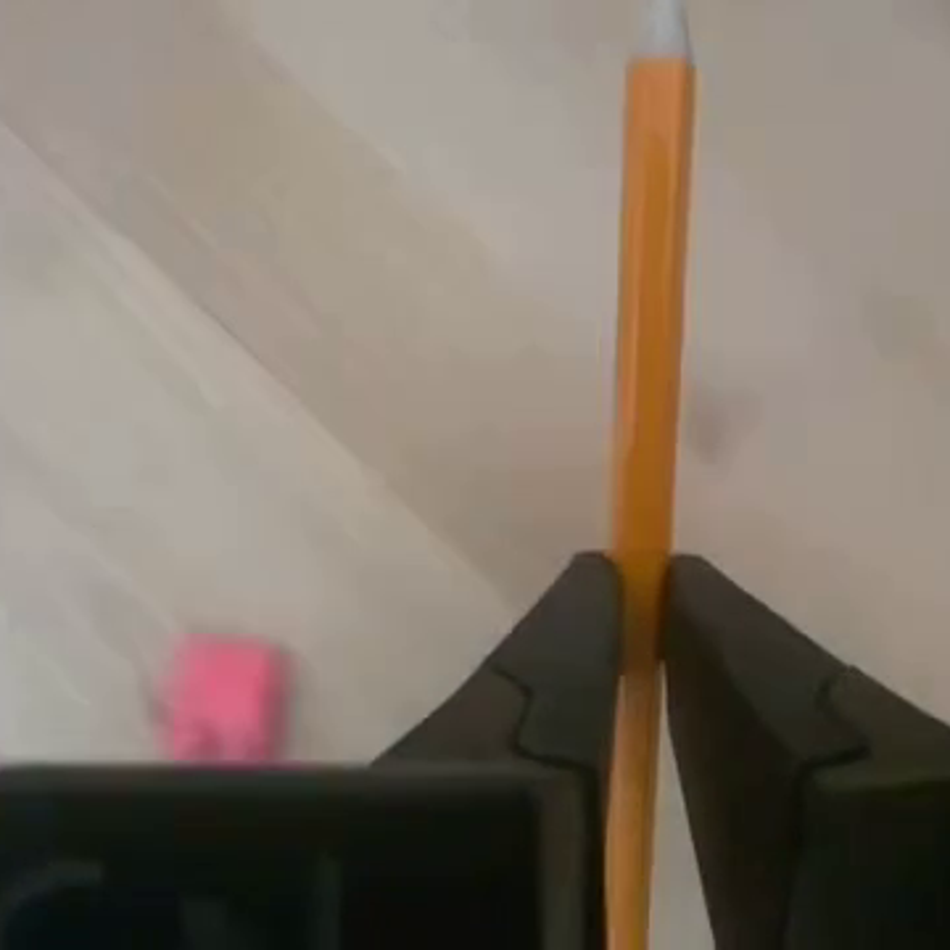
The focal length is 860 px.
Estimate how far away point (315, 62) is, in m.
0.17
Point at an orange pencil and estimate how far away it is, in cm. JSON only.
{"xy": [663, 67], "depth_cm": 9.1}
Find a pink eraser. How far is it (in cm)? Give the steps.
Pixel: (228, 671)
Edges: (164, 697), (283, 697)
Size in pixels = 283 - 164 = 119 px
Physical size ≈ 2.4 cm
Depth = focal length · physical size / size in pixels = 860 · 2.4 / 119 = 17.3 cm
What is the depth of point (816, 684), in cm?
7.4
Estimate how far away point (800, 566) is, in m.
0.16
